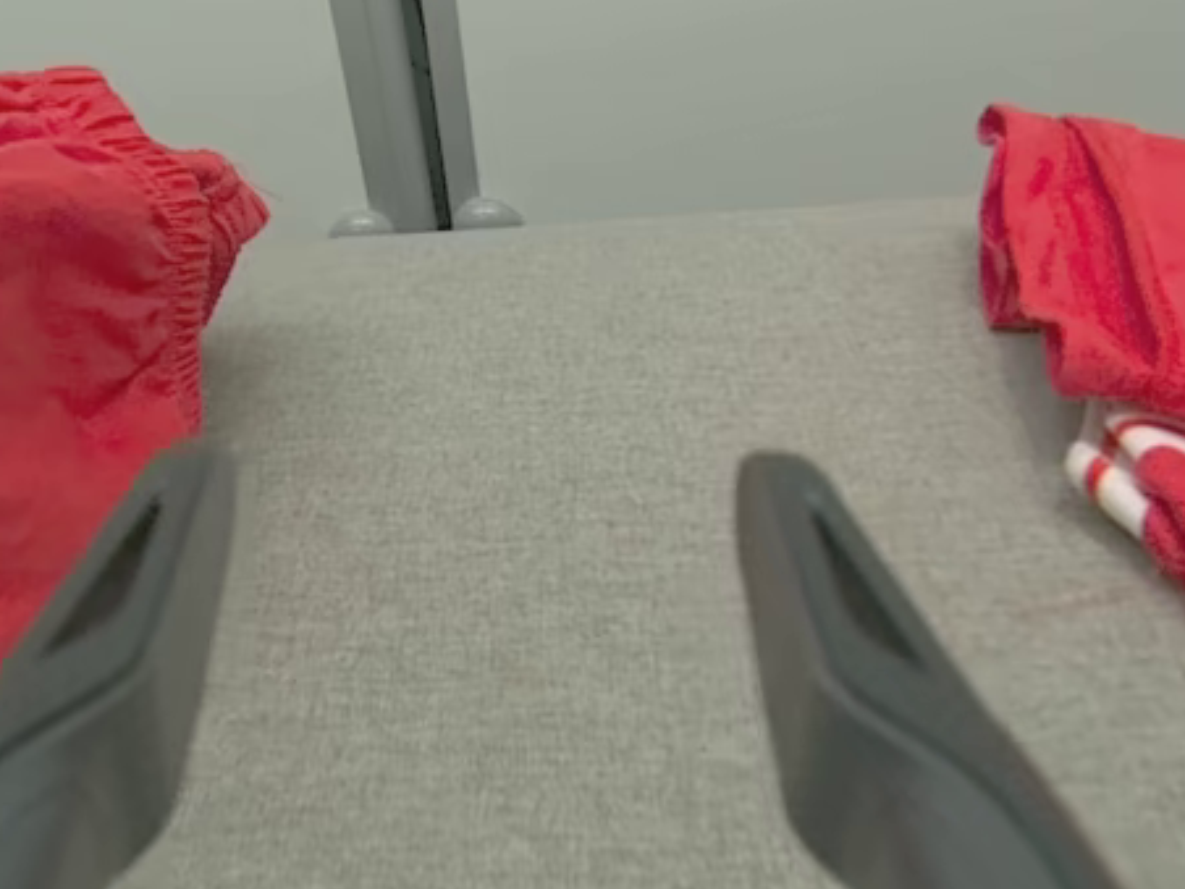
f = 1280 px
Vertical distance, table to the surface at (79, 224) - 74 millimeters
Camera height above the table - 175 millimeters
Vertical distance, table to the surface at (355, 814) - 0 millimeters
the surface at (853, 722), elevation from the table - 110 millimeters
